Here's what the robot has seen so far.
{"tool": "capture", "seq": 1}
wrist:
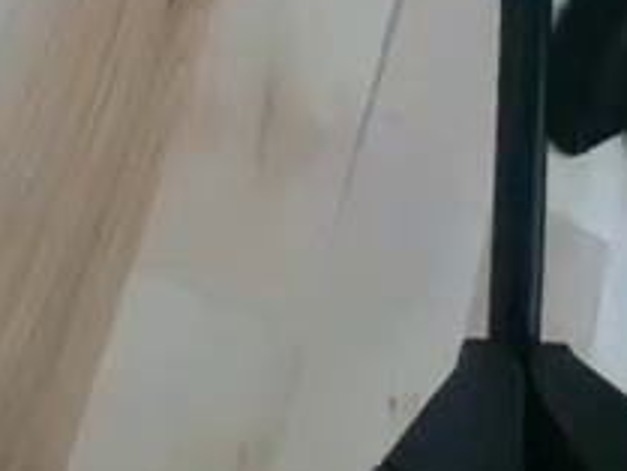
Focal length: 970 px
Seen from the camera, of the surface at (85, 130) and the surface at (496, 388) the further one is the surface at (85, 130).
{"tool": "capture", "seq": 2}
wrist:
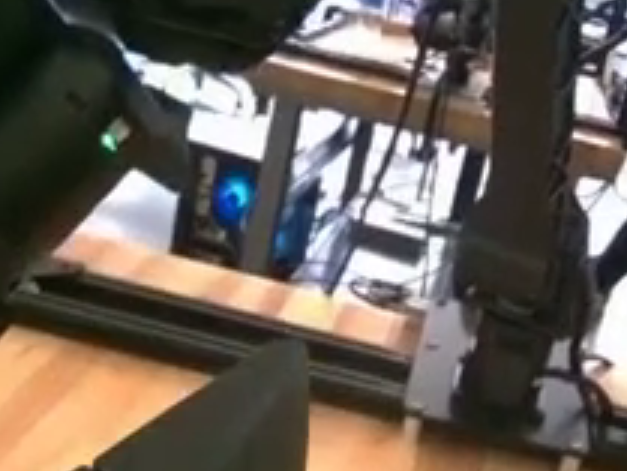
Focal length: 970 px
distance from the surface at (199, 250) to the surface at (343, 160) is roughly 653 mm
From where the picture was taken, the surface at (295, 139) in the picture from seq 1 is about 229 mm away.
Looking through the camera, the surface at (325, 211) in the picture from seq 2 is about 2782 mm away.
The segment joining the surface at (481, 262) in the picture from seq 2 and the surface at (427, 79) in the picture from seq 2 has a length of 1364 mm.
